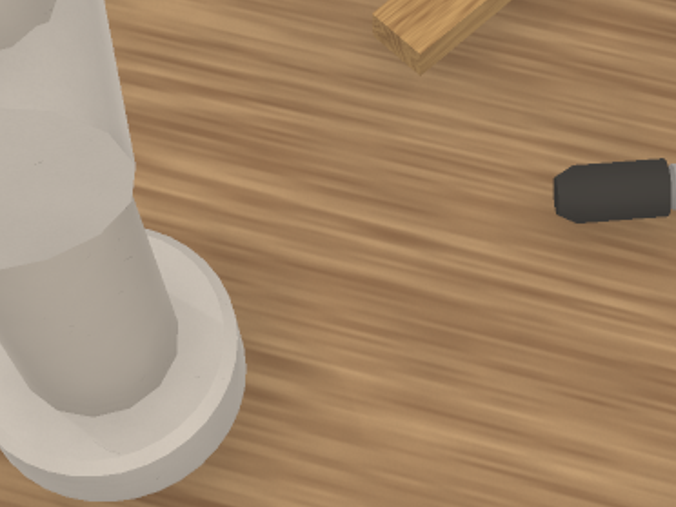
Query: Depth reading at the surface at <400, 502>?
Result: 50.7 centimeters
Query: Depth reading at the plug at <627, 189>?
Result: 53.4 centimeters
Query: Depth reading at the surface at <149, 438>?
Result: 48.5 centimeters
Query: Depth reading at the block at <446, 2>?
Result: 58.2 centimeters
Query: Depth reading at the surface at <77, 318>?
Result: 42.6 centimeters
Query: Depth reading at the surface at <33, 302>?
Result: 41.1 centimeters
